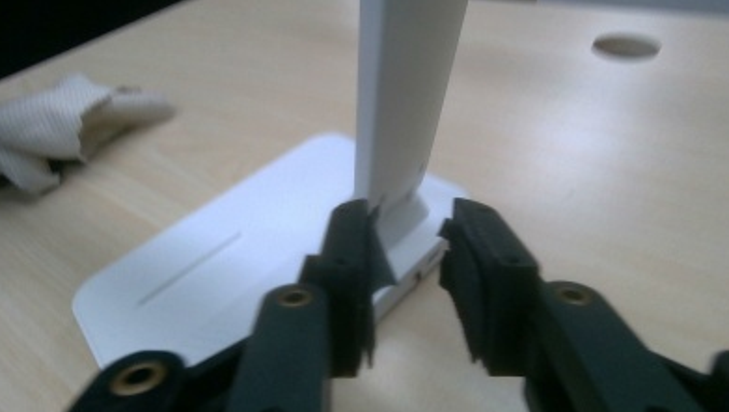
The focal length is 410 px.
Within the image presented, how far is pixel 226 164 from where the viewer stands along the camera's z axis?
282 mm

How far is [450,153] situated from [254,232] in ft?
0.431

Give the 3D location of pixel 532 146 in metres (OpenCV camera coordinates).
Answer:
(0.107, -0.038, 0.255)

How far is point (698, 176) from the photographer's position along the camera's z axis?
0.720 ft

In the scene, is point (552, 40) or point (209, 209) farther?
point (552, 40)

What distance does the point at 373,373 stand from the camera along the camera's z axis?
165mm

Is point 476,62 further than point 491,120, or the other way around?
point 476,62

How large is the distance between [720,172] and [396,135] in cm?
21.2

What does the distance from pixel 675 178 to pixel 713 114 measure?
0.077m

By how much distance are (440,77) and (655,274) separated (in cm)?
14.5

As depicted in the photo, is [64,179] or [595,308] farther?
[64,179]

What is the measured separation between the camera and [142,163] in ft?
0.970

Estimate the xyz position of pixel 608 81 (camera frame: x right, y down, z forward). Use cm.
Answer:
(18.3, -9.4, 29.8)

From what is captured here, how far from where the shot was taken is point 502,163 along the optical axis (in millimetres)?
247

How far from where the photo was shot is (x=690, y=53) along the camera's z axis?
312 mm

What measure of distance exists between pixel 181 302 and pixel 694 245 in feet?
0.795

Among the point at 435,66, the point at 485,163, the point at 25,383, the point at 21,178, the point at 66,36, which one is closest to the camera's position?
the point at 435,66

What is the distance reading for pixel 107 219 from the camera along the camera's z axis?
0.839 ft

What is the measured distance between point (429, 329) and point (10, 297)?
22.2 centimetres

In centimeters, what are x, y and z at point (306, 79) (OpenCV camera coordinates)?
(-5.1, -11.2, 35.8)

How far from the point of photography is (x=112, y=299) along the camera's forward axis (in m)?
0.194

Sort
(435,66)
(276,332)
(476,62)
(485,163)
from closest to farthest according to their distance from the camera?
1. (276,332)
2. (435,66)
3. (485,163)
4. (476,62)

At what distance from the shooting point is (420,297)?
0.187 m
